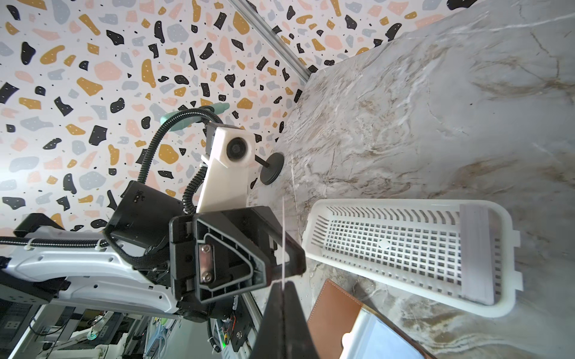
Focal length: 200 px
(1) From this photo, how wide is the white basket? Report lengths in centimetres. A rough figure will do. Say it as you would aloud.
Solution: Eleven centimetres.
